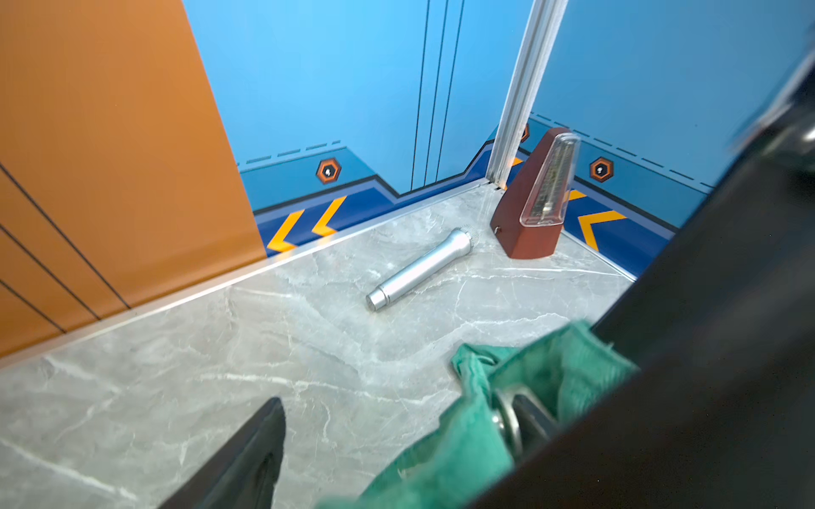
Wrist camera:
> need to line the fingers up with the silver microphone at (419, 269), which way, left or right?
right
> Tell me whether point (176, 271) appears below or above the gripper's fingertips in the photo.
above
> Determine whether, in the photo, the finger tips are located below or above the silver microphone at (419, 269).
below
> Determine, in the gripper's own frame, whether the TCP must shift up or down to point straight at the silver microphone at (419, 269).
down
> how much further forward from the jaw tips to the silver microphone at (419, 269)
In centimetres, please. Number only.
33.4
